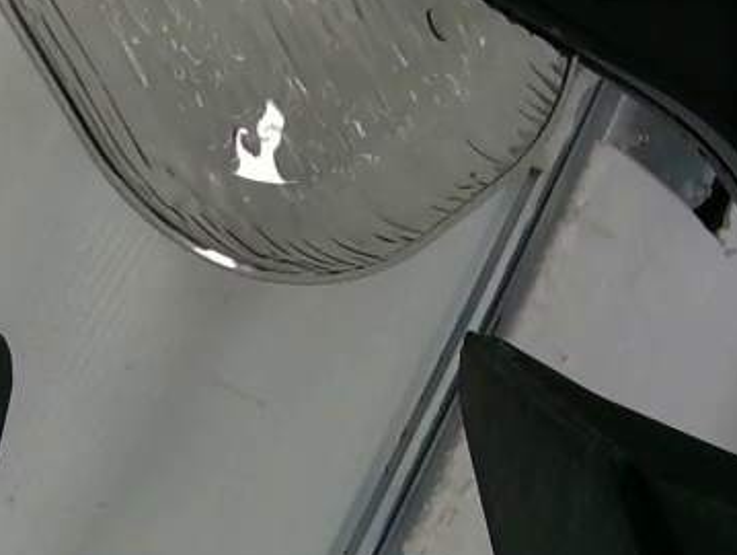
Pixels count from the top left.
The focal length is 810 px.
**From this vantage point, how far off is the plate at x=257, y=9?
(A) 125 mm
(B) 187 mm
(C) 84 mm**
B

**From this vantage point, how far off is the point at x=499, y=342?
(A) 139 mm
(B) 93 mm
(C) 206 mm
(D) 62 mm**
A

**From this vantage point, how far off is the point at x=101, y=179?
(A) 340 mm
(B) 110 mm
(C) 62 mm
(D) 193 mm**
A

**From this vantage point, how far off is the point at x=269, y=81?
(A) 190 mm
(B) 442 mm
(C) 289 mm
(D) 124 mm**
A

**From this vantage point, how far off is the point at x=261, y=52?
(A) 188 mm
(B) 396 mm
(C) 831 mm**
A

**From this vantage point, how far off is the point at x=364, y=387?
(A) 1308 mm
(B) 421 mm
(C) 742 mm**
B

